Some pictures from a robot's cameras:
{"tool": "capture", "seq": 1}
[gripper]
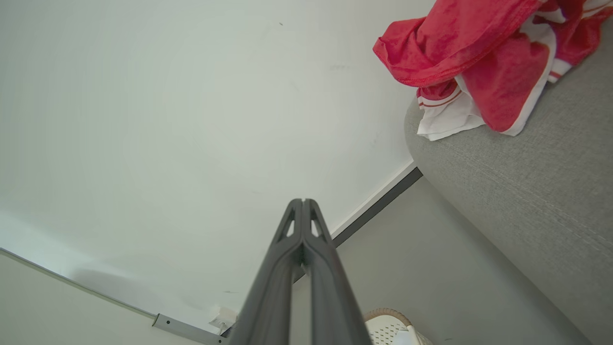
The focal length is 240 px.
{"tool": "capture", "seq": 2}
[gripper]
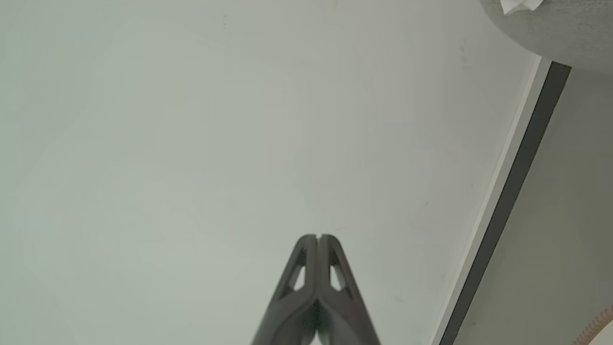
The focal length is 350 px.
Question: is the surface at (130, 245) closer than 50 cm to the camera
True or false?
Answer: false

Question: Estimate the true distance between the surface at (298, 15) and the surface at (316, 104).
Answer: roughly 14.1 cm

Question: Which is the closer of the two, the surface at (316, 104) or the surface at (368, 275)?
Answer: the surface at (316, 104)

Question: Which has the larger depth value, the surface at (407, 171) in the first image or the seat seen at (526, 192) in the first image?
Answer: the surface at (407, 171) in the first image

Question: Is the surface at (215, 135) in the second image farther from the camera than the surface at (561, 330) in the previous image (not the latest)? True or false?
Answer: true

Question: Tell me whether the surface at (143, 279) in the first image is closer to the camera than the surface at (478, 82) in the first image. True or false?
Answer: false

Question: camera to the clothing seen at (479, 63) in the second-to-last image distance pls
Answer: roughly 19.9 cm

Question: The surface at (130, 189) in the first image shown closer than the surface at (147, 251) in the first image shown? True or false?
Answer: true

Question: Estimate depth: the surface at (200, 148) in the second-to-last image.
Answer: roughly 66.9 cm

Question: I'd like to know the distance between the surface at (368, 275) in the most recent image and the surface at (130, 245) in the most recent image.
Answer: roughly 53.8 cm

